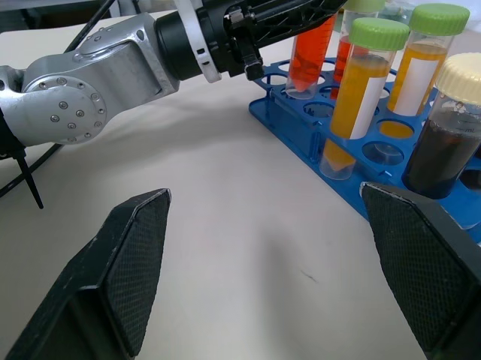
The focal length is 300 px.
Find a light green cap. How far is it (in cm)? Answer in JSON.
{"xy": [371, 33], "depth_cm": 18.3}
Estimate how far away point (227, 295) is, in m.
0.178
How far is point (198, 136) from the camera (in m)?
0.307
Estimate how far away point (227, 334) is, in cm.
16.1
